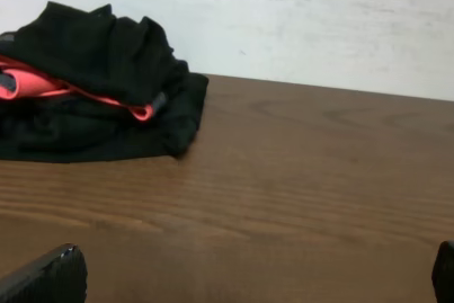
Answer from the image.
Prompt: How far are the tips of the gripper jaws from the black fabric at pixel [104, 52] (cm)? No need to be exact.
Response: 33

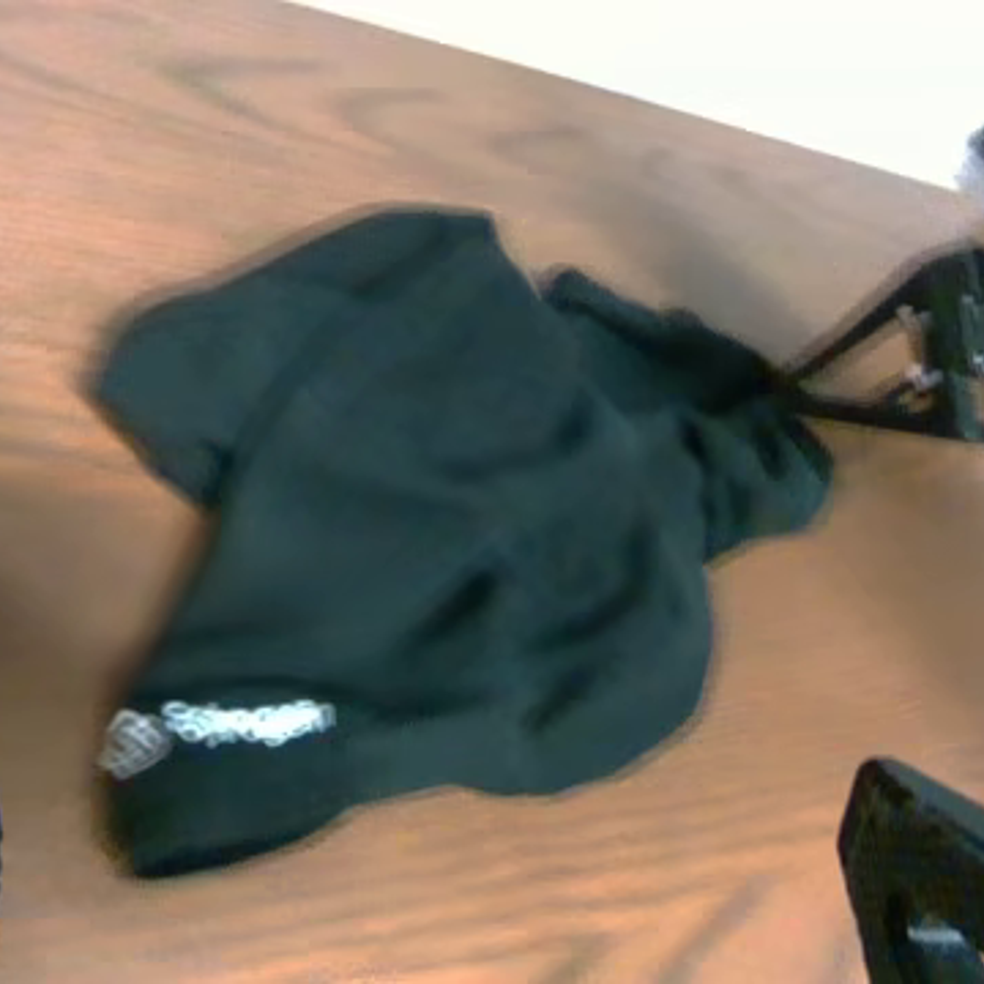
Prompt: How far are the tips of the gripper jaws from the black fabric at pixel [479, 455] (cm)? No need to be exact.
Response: 23

